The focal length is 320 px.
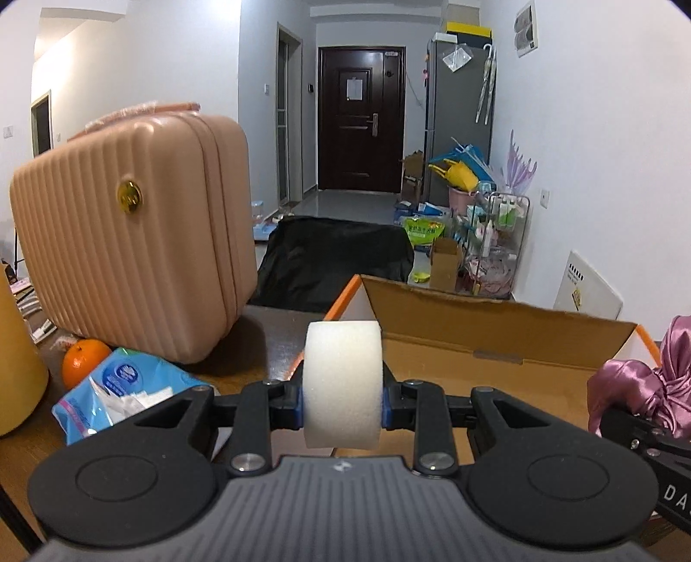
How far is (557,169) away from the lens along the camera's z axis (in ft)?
3.874

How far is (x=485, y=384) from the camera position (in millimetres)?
282

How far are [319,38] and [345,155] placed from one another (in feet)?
5.773

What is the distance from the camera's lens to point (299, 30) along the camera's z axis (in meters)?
2.851

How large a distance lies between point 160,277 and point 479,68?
109.96 inches

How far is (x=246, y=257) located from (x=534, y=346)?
0.321 meters

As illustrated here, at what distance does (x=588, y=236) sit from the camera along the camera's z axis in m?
0.947

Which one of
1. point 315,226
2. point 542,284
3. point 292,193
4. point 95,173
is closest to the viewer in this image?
point 95,173

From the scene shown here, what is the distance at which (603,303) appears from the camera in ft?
2.672

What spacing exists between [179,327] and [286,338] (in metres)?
0.123

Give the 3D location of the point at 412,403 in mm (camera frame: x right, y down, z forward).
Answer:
(23, 38, 99)

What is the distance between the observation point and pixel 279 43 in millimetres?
2648

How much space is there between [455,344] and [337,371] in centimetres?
24.5

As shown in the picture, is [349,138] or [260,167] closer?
[260,167]

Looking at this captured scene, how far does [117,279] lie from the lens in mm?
239

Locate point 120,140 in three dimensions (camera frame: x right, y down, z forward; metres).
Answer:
(-0.165, -0.109, 0.178)

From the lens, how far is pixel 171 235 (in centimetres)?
21.6

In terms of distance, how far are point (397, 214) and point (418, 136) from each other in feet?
5.690

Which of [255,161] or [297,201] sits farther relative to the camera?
[297,201]

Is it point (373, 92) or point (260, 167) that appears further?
point (373, 92)

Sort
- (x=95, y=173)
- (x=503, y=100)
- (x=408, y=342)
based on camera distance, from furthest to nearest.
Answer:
(x=503, y=100)
(x=408, y=342)
(x=95, y=173)

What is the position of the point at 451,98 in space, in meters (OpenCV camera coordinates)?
(0.876, -1.536, 2.181)

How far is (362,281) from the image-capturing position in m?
0.324
